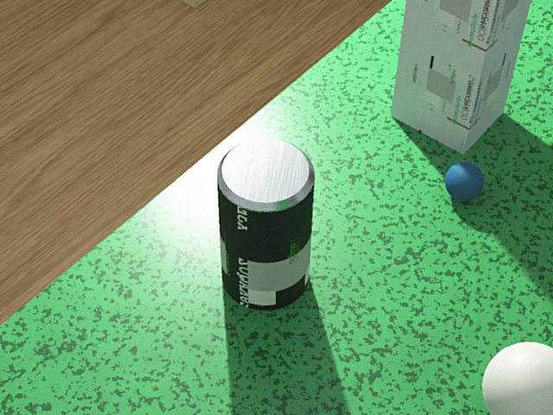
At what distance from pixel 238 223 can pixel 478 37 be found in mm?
241

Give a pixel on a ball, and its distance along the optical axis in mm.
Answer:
[464,181], 808 mm

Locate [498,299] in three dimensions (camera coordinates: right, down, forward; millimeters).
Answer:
(166, 69, 768)

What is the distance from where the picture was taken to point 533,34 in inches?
38.00

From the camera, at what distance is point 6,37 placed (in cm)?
221.2

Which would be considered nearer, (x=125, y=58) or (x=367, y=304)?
(x=367, y=304)

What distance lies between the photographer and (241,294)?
2.450 ft

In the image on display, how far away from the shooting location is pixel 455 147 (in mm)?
863

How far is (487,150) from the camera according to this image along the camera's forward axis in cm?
86.8

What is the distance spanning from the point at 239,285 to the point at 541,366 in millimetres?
217

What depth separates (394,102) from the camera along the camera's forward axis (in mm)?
878

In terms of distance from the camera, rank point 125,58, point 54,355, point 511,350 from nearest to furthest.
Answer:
point 511,350
point 54,355
point 125,58

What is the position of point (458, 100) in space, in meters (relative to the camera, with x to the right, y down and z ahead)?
(0.146, -0.086, 0.827)

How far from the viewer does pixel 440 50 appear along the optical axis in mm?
806

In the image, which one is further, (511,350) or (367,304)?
(367,304)

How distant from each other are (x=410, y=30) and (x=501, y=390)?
301 millimetres

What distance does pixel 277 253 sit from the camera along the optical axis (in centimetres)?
70.4

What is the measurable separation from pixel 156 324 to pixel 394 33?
383mm
